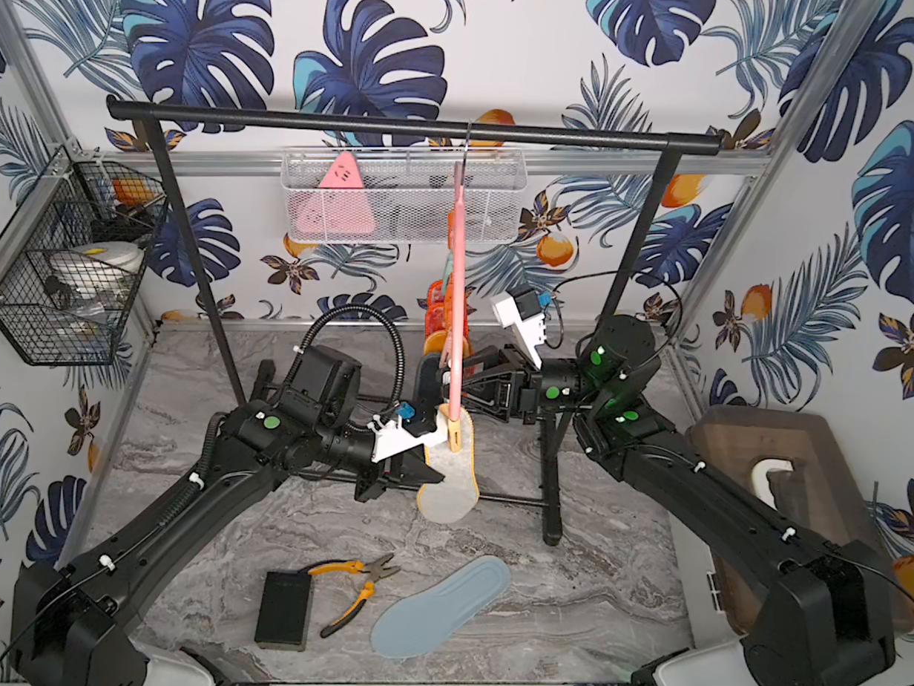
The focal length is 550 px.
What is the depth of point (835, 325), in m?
0.827
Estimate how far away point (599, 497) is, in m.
0.977
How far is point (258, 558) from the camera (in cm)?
90.7
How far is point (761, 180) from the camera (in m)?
0.957
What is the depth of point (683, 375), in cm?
120.4
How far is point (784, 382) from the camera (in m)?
0.936
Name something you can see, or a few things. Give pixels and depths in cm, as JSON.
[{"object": "yellow handled pliers", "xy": [377, 569], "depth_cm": 88.4}, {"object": "brown plastic toolbox", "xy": [798, 464], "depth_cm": 81.9}, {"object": "pink triangle item", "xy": [339, 206], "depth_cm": 88.9}, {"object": "small black box", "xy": [283, 604], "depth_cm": 82.6}]
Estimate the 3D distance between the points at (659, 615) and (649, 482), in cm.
41.0
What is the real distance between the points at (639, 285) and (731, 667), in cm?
85.4
